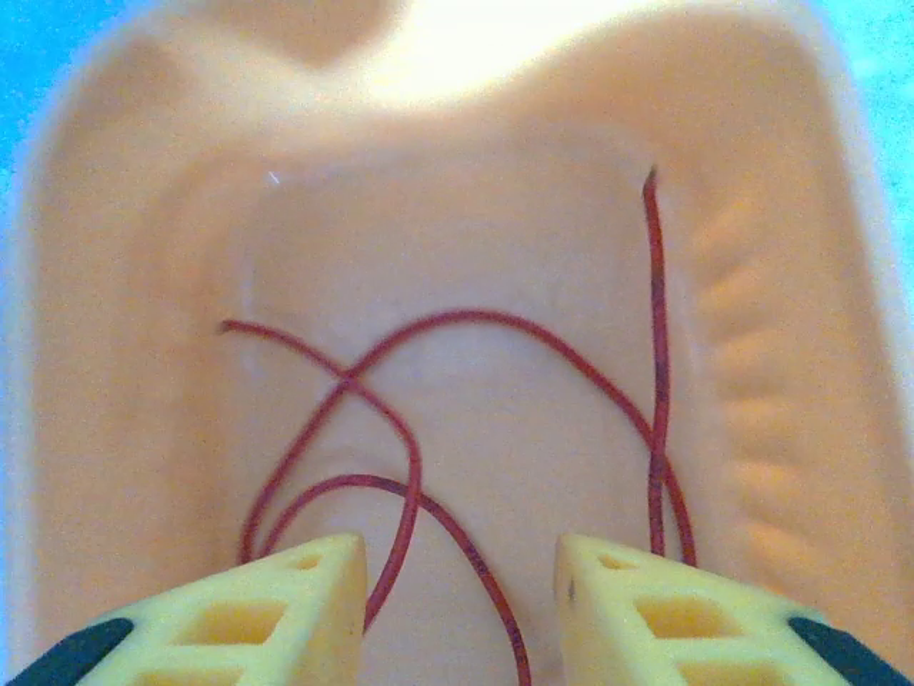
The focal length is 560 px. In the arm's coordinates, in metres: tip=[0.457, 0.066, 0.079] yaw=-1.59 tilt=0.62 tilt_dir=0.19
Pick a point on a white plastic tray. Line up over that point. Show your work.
White plastic tray: at (344, 172)
Where the gripper would land: (492, 511)
Offset right in the picture ≈ -0.042 m
Offset up in the picture ≈ 0.099 m
Picture right, in the arm's axes = (cos(yaw), sin(yaw)) = (cos(-1.59), sin(-1.59)) = (-0.019, -1.000)
Picture up, in the arm's axes = (-sin(yaw), cos(yaw)) = (1.000, -0.019)
Move = offset right × picture right + offset up × picture up = -0.042 × (-0.019, -1.000) + 0.099 × (1.000, -0.019) = (0.100, 0.040) m
Goal = tip + move = (0.457, 0.066) + (0.100, 0.040) = (0.557, 0.106) m
Length of the move = √(0.100² + 0.040²) = 0.108 m
Lined up to begin with (within 0.02 m)? 0.108 ≥ 0.02, so no
